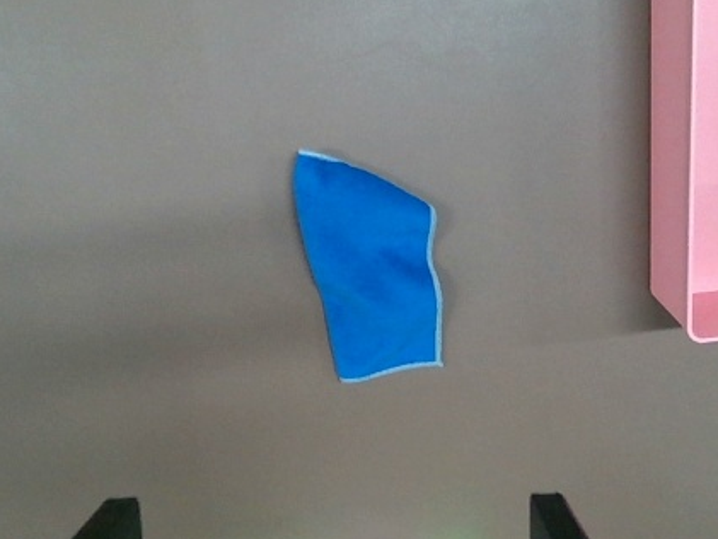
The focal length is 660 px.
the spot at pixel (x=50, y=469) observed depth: 72.2 centimeters
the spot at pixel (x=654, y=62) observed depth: 59.0 centimeters
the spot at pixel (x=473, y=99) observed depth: 61.2 centimeters
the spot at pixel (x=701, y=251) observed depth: 64.3 centimeters
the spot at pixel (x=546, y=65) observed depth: 60.2 centimeters
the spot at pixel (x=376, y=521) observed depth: 73.3 centimeters
